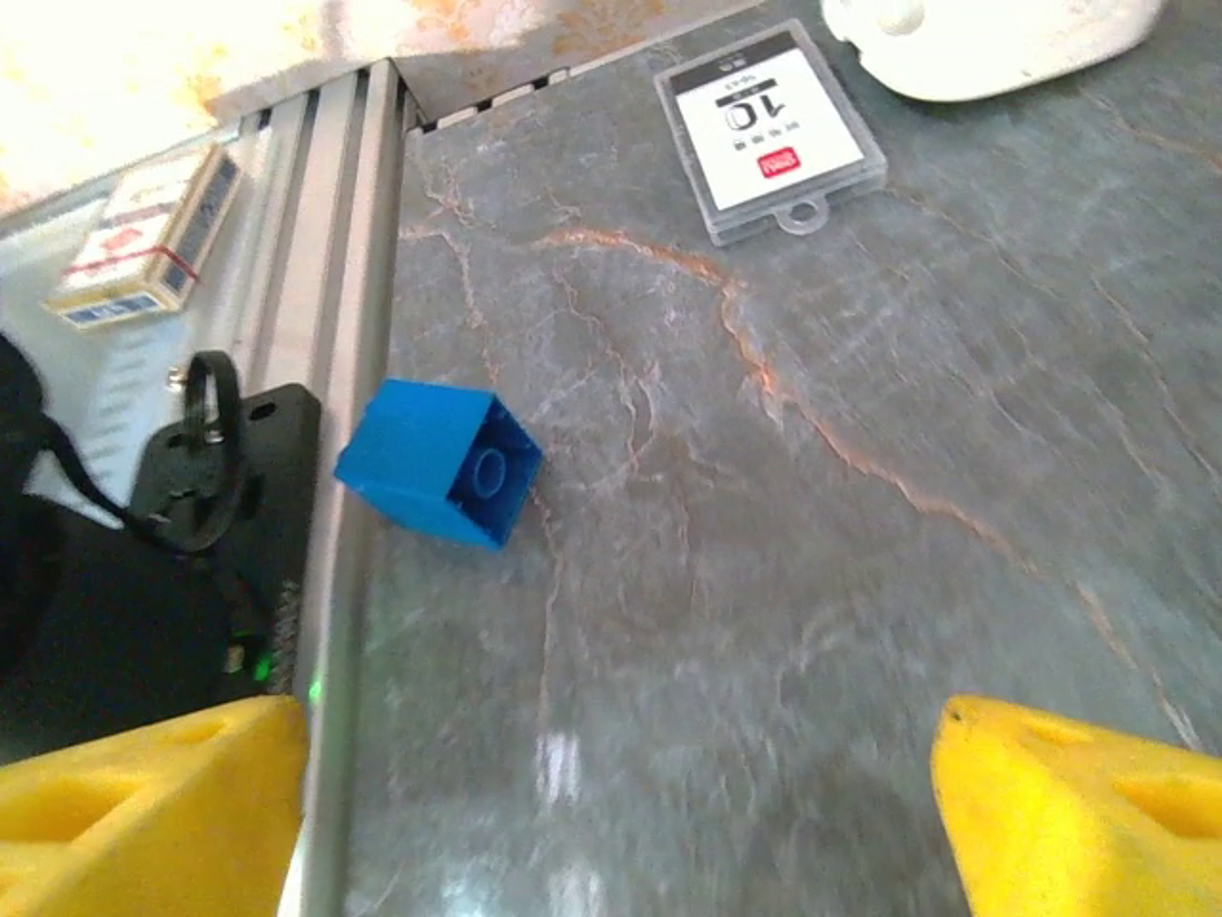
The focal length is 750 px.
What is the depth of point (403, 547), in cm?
21.7
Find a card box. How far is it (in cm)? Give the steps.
Location: (153, 230)
Edges: (102, 324), (210, 142)
Apparent size = sqrt((210 - 102)^2 + (324 - 142)^2) = 212 px
Real size ≈ 9.7 cm
Distance = focal length * real size / apparent size = 750 * 9.7 / 212 = 34.3 cm
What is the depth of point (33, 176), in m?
0.41
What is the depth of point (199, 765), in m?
0.07
